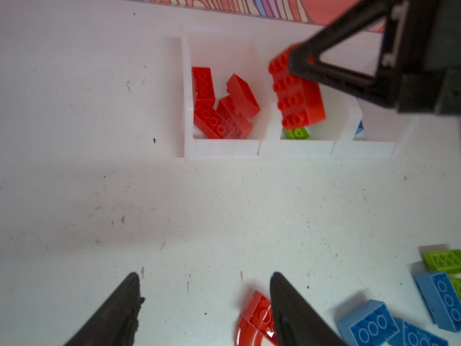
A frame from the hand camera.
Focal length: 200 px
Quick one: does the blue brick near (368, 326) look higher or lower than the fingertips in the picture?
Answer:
lower
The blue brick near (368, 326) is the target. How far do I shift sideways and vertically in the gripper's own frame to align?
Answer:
199 mm right, then 174 mm down
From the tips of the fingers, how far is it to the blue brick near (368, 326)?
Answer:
273 mm
